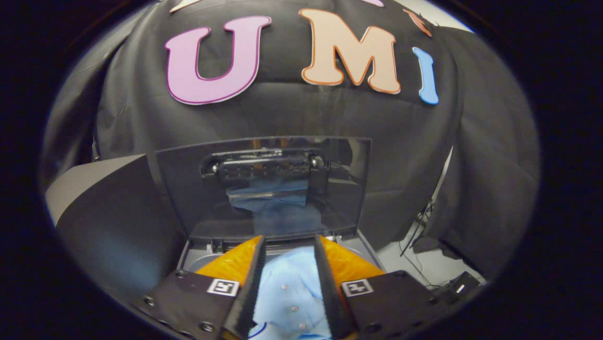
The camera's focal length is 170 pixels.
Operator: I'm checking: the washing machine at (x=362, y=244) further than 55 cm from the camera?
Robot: Nope
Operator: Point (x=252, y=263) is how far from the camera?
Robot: Close to 0.093 m.
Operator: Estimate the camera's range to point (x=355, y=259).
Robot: Maybe 0.097 m.
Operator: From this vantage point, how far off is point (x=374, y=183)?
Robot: Approximately 0.531 m.
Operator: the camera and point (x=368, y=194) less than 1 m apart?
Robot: Yep
